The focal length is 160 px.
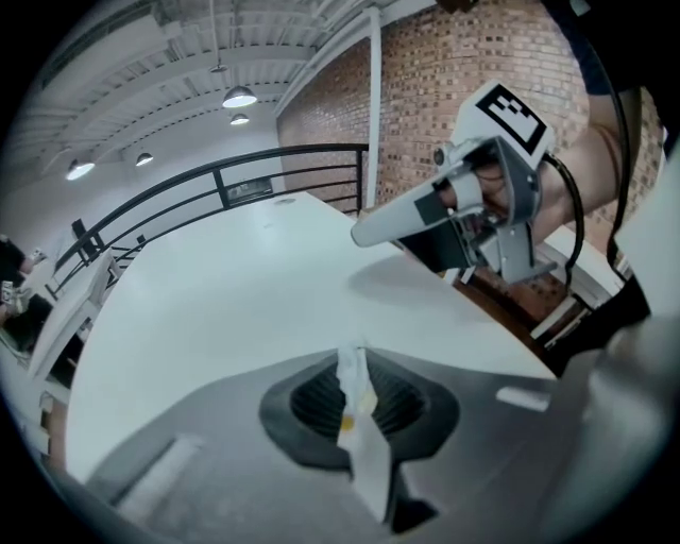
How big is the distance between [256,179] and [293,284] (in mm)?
1452

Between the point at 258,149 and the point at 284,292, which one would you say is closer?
the point at 284,292

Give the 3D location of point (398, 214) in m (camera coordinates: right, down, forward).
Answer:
(0.039, -0.041, 0.110)

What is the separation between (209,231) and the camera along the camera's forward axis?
0.320 m

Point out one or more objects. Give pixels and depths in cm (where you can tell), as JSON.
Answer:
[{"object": "black railing", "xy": [266, 171], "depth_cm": 452.7}, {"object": "white table", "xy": [211, 286], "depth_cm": 17.9}, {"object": "brick wall", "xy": [425, 96]}]

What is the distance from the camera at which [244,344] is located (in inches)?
4.84

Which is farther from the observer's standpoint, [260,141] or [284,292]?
[260,141]

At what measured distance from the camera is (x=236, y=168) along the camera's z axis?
391.2 cm

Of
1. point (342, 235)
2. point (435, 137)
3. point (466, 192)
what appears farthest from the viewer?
point (435, 137)

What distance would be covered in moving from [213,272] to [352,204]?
247.9 cm

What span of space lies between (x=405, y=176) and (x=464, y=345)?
1.674 metres

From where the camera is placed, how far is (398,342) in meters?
0.123

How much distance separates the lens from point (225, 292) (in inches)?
6.75

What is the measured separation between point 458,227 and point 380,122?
188.5 cm

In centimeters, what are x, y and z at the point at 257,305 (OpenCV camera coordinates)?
(-9.5, 3.9, 15.8)

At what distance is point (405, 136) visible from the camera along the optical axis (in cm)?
116.3

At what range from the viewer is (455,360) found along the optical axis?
10.5cm

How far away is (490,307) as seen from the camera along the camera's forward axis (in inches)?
40.98
